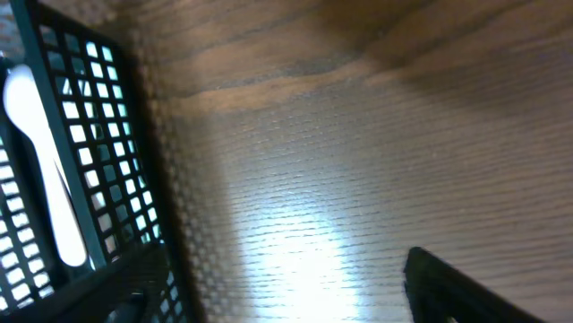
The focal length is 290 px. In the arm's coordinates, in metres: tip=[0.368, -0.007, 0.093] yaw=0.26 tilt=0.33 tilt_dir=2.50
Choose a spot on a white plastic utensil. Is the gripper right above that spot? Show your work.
White plastic utensil: at (22, 102)
Where the gripper would land: (317, 185)
Error right in the image ≈ -0.218 m
Error up in the image ≈ 0.056 m
Image right, in the arm's axes = (cos(yaw), sin(yaw)) = (cos(0.26), sin(0.26)) = (0.966, 0.257)
Image up, in the arm's axes = (-sin(yaw), cos(yaw)) = (-0.257, 0.966)
Move = error right × image right + error up × image up = -0.218 × (0.966, 0.257) + 0.056 × (-0.257, 0.966) = (-0.225, -0.002) m
Target = tip + move = (0.368, -0.007) + (-0.225, -0.002) = (0.143, -0.009) m
Distance to move = √((-0.225)² + (-0.002)²) = 0.225 m
Lined up (within 0.02 m)? 0.225 ≥ 0.02, so no
